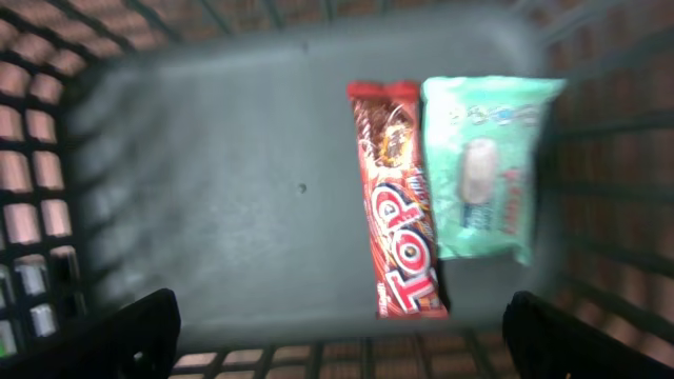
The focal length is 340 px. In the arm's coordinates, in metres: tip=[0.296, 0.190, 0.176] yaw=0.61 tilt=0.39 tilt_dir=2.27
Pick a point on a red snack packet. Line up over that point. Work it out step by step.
Red snack packet: pixel (384, 104)
Where the gripper would land: (345, 219)
Offset right in the image ≈ 0.026 m
Offset up in the image ≈ 0.083 m
Image right, in the arm's axes = (cos(yaw), sin(yaw)) = (cos(0.61), sin(0.61)) = (0.820, 0.573)
Image up, in the arm's axes = (-sin(yaw), cos(yaw)) = (-0.573, 0.820)
Move = offset right × image right + offset up × image up = 0.026 × (0.820, 0.573) + 0.083 × (-0.573, 0.820) = (-0.026, 0.083) m
Goal = tip + move = (0.296, 0.190) + (-0.026, 0.083) = (0.270, 0.273) m
Distance to move = √((-0.026)² + 0.083²) = 0.087 m
Lined up to begin with (within 0.02 m)? 0.087 ≥ 0.02, so no
